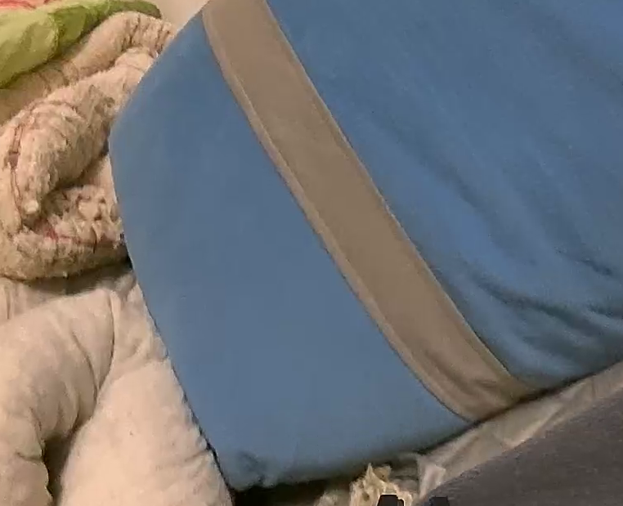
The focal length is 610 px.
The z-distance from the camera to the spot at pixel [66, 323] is 0.38 meters.
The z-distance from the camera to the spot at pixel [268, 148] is 0.35 meters.
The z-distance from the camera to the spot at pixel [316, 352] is 0.35 meters.
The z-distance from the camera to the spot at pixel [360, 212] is 0.32 meters.
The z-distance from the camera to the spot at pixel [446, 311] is 0.31 meters.
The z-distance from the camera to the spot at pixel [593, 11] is 0.25 meters.
